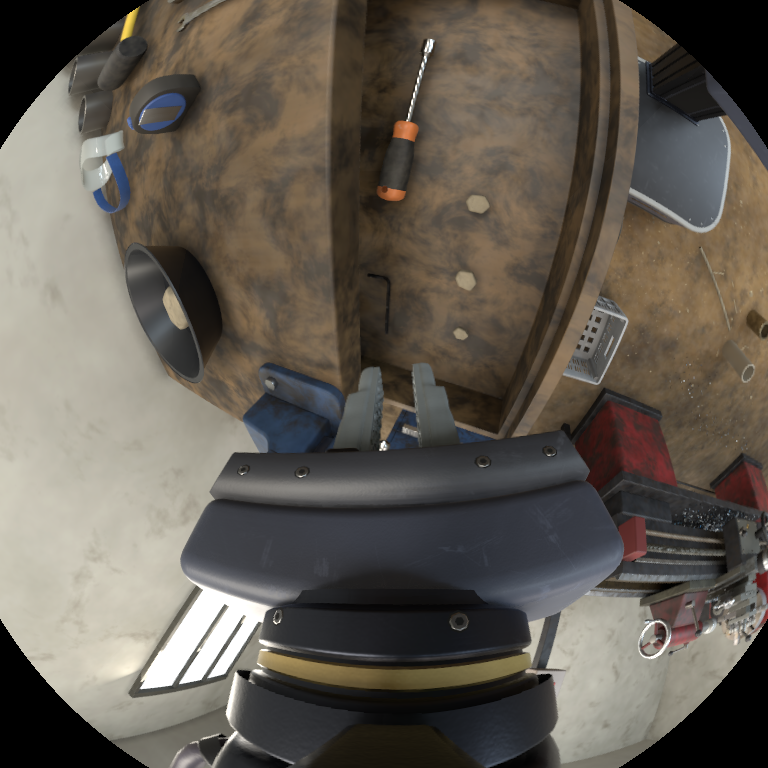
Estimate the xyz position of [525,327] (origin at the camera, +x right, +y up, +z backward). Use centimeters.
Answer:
(18.9, 7.5, -32.4)

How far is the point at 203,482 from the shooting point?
2.720 feet

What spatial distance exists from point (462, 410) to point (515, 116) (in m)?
0.398

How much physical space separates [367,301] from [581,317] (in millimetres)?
299

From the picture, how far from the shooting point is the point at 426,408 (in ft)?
0.378

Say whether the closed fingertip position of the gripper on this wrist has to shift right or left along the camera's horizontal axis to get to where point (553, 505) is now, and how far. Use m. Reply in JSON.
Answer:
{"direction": "right", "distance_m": 0.031}

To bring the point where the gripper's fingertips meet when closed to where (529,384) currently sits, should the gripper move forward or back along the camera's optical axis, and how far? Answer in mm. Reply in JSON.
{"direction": "forward", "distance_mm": 124}

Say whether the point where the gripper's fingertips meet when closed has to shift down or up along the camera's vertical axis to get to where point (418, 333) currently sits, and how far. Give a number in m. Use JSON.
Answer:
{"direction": "up", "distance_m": 0.074}

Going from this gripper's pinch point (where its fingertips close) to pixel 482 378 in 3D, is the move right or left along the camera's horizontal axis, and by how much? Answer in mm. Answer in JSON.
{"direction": "right", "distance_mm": 145}

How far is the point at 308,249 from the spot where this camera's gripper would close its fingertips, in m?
0.139

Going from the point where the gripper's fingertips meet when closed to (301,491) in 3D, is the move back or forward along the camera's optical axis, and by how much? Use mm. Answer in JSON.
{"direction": "back", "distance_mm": 98}

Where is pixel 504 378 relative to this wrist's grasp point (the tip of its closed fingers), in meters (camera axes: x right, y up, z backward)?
(0.176, 0.006, -0.223)

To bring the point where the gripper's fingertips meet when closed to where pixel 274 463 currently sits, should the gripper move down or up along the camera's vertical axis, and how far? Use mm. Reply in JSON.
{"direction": "down", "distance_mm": 27}

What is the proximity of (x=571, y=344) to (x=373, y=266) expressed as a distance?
275mm

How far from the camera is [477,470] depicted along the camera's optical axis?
0.215ft

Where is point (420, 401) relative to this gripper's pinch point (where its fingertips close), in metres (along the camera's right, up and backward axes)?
(0.008, -0.011, 0.042)

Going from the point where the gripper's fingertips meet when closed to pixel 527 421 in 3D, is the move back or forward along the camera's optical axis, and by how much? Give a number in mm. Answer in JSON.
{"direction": "forward", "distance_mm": 125}

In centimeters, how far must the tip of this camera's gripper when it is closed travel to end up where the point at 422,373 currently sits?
2.4

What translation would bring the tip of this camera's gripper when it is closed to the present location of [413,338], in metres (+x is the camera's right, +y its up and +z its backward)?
(0.037, 0.067, -0.249)

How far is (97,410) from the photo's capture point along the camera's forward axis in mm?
403
